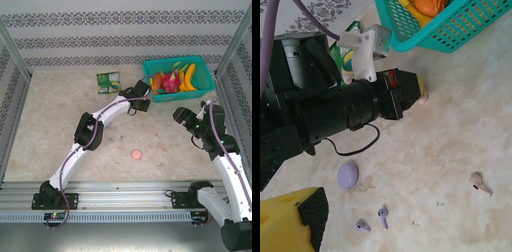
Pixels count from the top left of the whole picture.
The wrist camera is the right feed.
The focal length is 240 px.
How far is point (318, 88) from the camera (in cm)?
25.1
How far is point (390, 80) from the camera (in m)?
0.313
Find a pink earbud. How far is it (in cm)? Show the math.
Location: (479, 184)
Endpoints: (472, 173), (485, 193)
Span in the image = √((485 - 472)² + (193 - 173)²) = 24 px
True span ≈ 3.0 cm
Depth = focal length × true span / span in the image = 240 × 3.0 / 24 = 30.0 cm
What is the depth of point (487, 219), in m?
0.292
